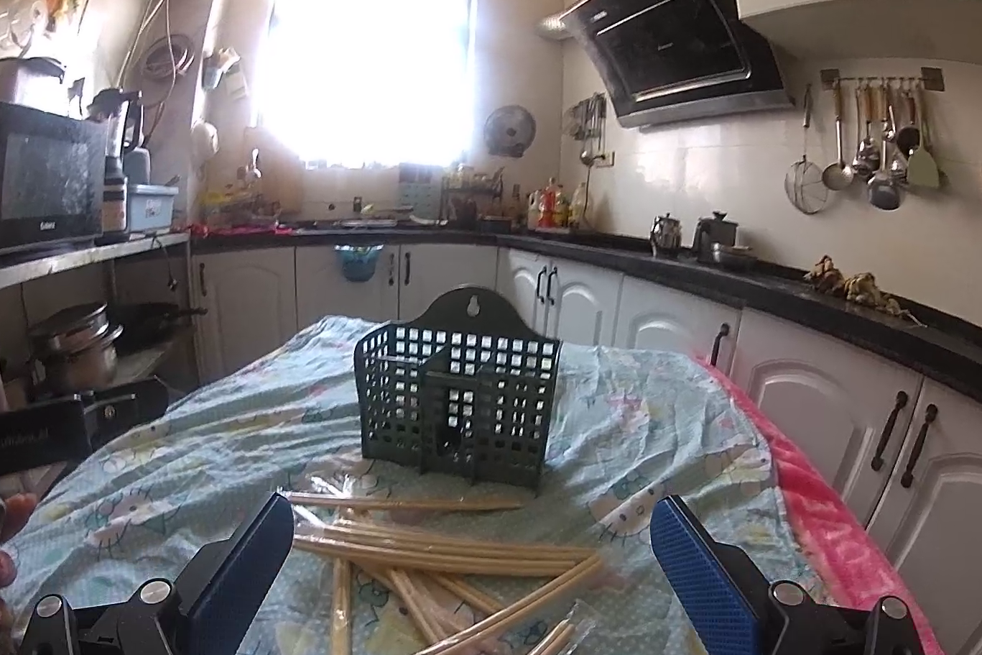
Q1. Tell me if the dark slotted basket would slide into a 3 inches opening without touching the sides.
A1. no

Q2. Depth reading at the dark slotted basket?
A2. ~14.4 inches

